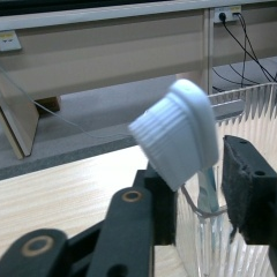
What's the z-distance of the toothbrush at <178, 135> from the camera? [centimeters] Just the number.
7.1

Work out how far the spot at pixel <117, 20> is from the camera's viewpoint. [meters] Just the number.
1.339

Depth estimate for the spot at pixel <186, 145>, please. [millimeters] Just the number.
74

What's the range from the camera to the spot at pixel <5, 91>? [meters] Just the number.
1.430

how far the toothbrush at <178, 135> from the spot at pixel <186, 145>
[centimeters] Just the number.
0.5

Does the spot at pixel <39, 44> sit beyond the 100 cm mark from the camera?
yes

